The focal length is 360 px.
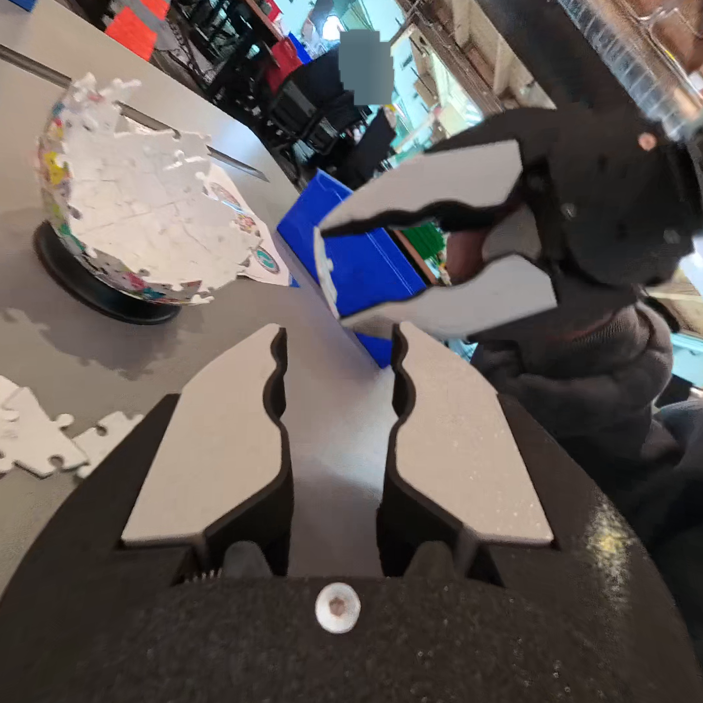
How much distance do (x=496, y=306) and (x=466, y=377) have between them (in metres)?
0.07

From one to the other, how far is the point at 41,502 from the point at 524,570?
0.565 ft

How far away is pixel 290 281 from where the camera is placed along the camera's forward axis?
0.47 metres

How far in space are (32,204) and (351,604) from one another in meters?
0.29

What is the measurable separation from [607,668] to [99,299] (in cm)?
25.3

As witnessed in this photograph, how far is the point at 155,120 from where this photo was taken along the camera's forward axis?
16.82 inches

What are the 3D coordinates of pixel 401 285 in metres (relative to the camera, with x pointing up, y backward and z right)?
(0.091, -0.494, 0.068)

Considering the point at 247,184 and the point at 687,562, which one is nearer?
the point at 687,562

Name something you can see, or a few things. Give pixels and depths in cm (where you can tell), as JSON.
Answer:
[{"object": "blue bin", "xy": [369, 268], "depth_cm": 50.2}, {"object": "black stand", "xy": [97, 287]}, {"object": "half-built puzzle ball", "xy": [135, 201], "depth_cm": 25.7}]

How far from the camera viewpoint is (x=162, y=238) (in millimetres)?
269

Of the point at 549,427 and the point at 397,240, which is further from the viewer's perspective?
the point at 397,240

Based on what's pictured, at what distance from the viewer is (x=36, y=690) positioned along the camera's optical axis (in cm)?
4.4

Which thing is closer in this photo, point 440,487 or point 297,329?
point 440,487

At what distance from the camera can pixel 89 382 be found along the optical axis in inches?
7.24

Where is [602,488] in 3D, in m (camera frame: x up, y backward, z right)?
(-0.124, -0.337, 0.230)

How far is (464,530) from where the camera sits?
63 millimetres

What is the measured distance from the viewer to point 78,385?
7.01 inches

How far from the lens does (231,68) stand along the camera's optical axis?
2930 mm
